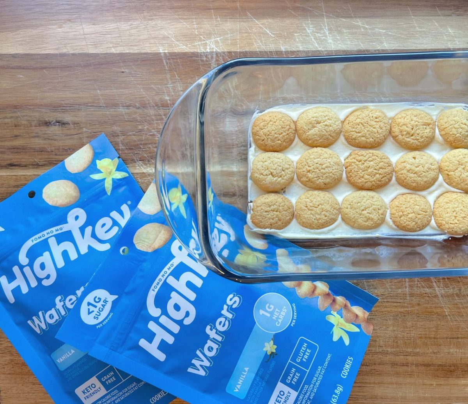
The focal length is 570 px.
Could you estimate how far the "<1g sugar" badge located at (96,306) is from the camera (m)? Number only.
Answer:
0.376
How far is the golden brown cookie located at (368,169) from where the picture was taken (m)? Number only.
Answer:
0.375
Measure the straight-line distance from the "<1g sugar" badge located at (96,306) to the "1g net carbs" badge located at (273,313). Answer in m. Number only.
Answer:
0.117
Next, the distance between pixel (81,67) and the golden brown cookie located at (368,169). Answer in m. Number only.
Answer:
0.207
